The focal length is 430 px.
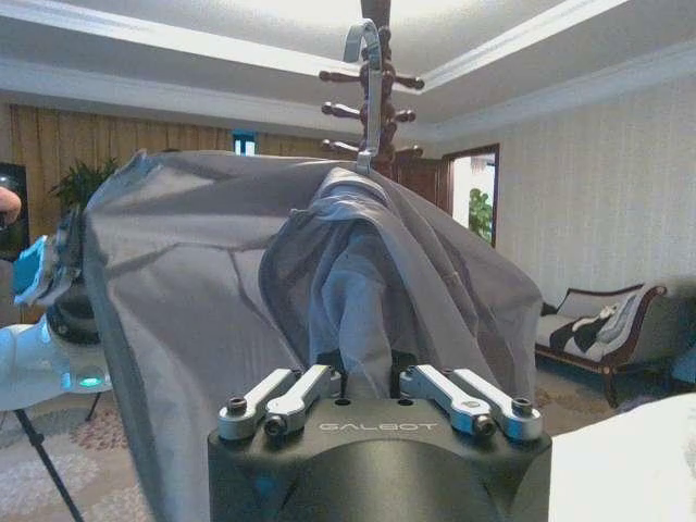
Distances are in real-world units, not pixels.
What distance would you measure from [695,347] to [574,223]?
142.6cm

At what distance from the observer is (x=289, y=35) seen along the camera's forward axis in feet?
10.381

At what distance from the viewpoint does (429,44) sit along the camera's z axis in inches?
130.36

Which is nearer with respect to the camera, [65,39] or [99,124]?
[65,39]

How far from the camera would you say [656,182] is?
10.652ft

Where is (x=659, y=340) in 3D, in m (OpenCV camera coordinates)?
(2.061, 0.502, 2.740)

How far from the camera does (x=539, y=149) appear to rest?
163.42 inches

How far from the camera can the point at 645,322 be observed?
265.4 cm

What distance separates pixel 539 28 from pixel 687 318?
2165 millimetres

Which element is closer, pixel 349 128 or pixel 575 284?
pixel 575 284

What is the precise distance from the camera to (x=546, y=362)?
12.240ft

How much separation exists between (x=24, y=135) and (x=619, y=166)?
5292 mm

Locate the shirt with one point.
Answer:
[273,282]

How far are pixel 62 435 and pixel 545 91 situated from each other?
4630 mm

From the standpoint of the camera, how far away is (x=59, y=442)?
2.226m

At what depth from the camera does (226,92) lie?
4223 mm

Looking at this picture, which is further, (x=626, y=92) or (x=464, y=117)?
(x=464, y=117)

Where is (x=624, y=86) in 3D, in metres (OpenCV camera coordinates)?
(2.293, -1.446, 3.424)
